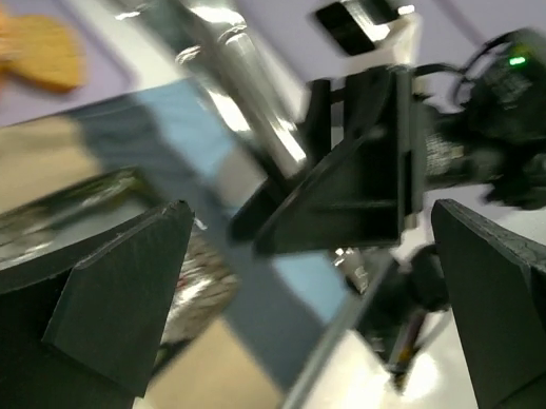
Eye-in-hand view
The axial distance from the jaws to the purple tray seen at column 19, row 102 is 0.249 m.
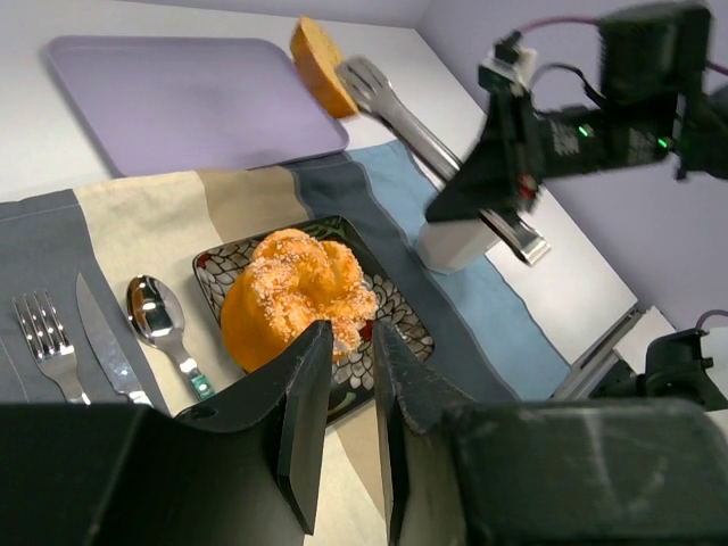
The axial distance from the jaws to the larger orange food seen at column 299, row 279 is 0.146 m.
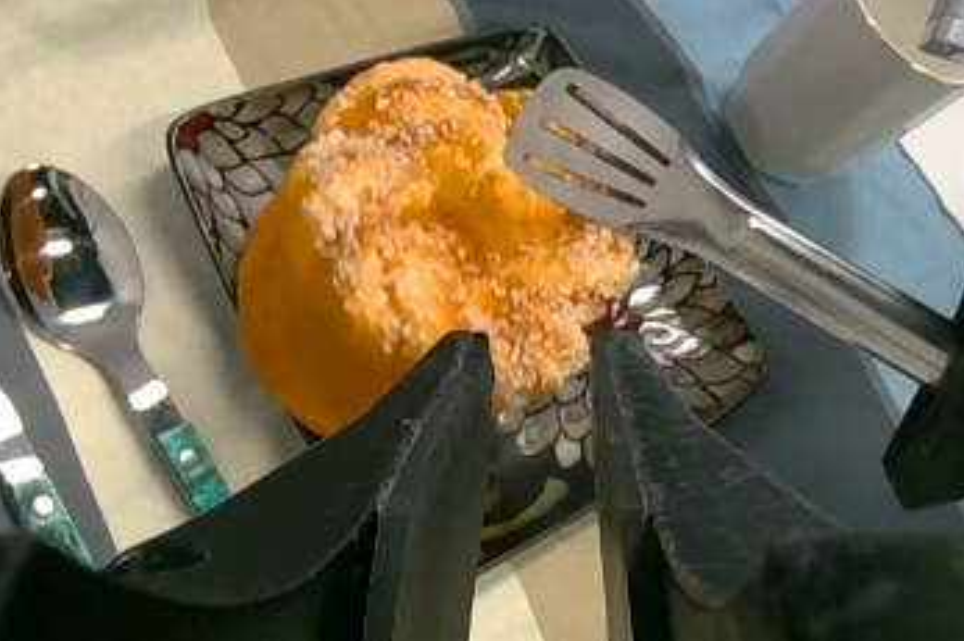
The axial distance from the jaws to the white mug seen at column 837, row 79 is 0.272 m.
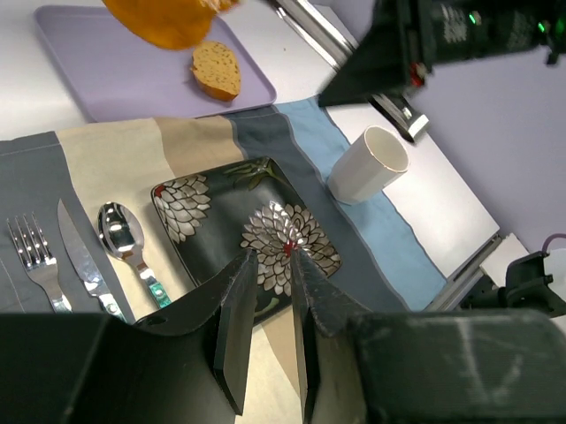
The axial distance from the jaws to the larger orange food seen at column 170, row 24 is 0.227 m.
